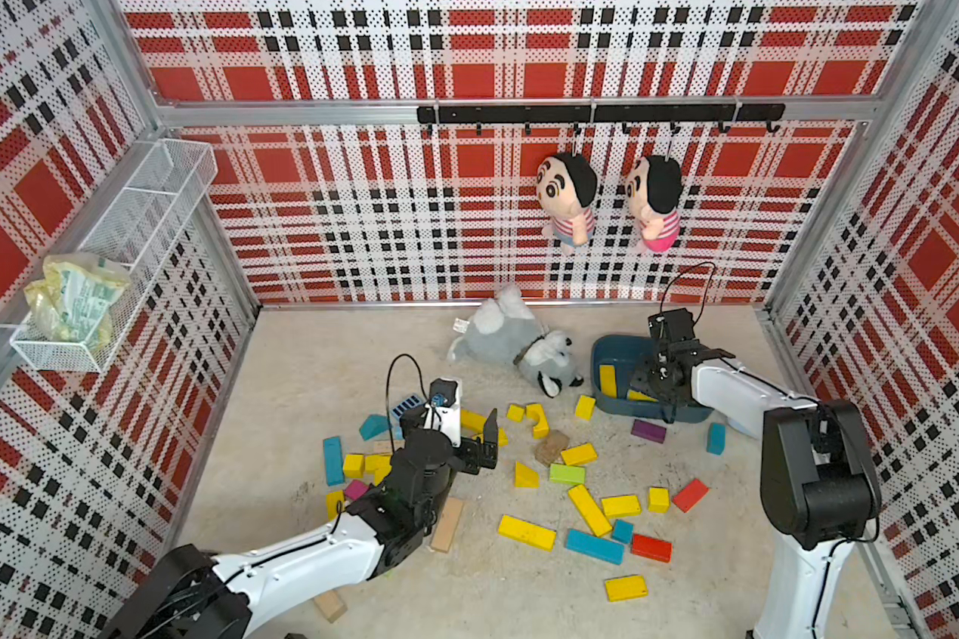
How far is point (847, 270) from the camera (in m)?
1.036
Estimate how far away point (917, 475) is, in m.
0.873
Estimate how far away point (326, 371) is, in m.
1.139
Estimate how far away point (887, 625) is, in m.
0.821
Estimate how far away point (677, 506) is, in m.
0.937
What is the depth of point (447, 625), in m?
0.820
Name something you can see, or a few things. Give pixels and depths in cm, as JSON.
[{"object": "yellow triangular block", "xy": [524, 476], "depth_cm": 95.8}, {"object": "dark brown wood block", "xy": [548, 452], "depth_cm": 97.0}, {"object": "long yellow diagonal block", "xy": [591, 513], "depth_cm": 91.8}, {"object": "long teal block", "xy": [579, 542], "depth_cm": 90.1}, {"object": "red rectangular block", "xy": [658, 551], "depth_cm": 88.6}, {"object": "yellow block", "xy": [632, 586], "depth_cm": 84.6}]
